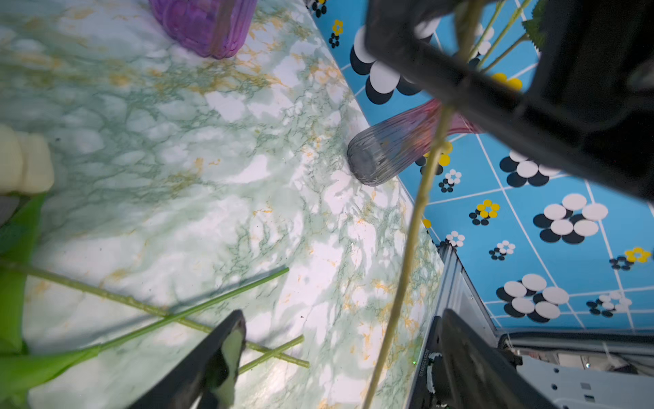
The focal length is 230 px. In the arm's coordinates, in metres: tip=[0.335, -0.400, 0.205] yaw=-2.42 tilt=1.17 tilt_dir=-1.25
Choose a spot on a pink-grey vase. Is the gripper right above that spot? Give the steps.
Pink-grey vase: pixel (207, 24)
Going straight down, the gripper lands at: (202, 330)
Offset right in the picture ≈ -0.094 m (as if seen from straight overhead; perspective puts the point's pixel right of the landing spot)
Offset up in the picture ≈ 0.293 m
Picture right, in the arm's axes = (cos(yaw), sin(yaw)) = (cos(-2.42), sin(-2.42)) = (-0.751, -0.661)
Picture up, in the arm's axes = (-sin(yaw), cos(yaw)) = (0.661, -0.751)
Move = offset right × picture right + offset up × picture up = -0.094 × (-0.751, -0.661) + 0.293 × (0.661, -0.751) = (0.264, -0.158) m
Target = tip + move = (0.335, -0.400) + (0.264, -0.158) = (0.599, -0.558) m
Length of the move = √(0.264² + (-0.158)²) = 0.308 m
Lined up (within 0.02 m)? 0.308 ≥ 0.02, so no
